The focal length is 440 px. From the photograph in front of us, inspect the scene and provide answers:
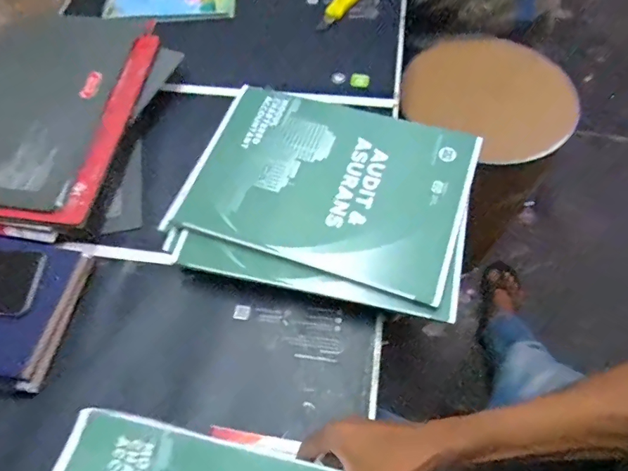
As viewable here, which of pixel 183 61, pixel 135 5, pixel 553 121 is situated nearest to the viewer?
pixel 183 61

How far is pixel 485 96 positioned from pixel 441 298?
0.96 meters

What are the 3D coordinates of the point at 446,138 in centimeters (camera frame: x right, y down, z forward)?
(15.5, -11.4, 51.1)

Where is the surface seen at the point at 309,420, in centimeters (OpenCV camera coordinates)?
(-0.5, 19.4, 45.7)

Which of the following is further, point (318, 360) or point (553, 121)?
point (553, 121)

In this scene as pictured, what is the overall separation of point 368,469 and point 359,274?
18.2 centimetres

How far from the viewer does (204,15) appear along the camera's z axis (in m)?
0.75

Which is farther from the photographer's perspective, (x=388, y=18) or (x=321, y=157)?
(x=388, y=18)

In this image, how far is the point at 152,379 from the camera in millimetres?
477

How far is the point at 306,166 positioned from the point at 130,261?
24.5cm

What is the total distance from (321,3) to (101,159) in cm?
46.4

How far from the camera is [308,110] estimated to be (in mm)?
561

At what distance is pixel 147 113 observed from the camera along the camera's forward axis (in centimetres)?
63.8

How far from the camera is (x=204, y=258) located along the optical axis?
49.3 centimetres

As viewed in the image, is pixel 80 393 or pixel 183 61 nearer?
pixel 80 393

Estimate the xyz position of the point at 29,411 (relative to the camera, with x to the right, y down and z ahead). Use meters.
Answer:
(-0.303, 0.188, 0.465)

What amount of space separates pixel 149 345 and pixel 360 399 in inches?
9.58

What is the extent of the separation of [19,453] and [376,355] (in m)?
0.39

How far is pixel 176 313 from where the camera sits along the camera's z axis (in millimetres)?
510

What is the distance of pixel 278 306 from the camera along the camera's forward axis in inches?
20.08

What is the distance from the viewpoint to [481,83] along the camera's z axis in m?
1.18

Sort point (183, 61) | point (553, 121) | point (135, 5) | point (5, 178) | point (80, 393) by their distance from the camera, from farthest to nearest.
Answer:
point (553, 121) → point (135, 5) → point (183, 61) → point (5, 178) → point (80, 393)

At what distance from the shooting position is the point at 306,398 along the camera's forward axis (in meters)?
0.47
